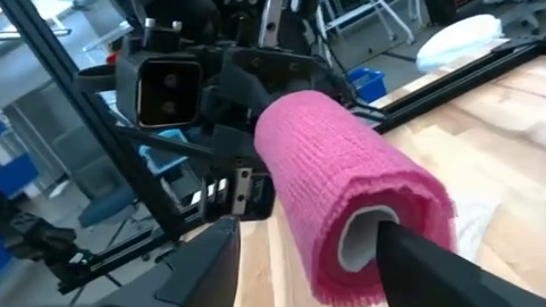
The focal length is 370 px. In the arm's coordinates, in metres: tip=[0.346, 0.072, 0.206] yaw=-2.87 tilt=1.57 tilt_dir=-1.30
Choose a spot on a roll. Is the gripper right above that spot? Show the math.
Roll: pixel (351, 185)
Where the gripper would land: (312, 231)
Error right in the image ~ 0.017 m
Error up in the image ~ -0.009 m, after correcting for the viewing angle (in raw pixels, the point is above the landing spot)
Image right, in the arm's axes = (cos(yaw), sin(yaw)) = (cos(-2.87), sin(-2.87)) = (-0.963, -0.268)
Image up, in the arm's axes = (-sin(yaw), cos(yaw)) = (0.268, -0.963)
Move = error right * image right + error up * image up = 0.017 * (-0.963, -0.268) + (-0.009) * (0.268, -0.963) = (-0.019, 0.004) m
New position = tip + move = (0.346, 0.072) + (-0.019, 0.004) = (0.327, 0.076) m
Distance to move = sqrt((-0.019)**2 + 0.004**2) = 0.019 m
Lined up (within 0.02 m)? 0.019 < 0.02, so yes
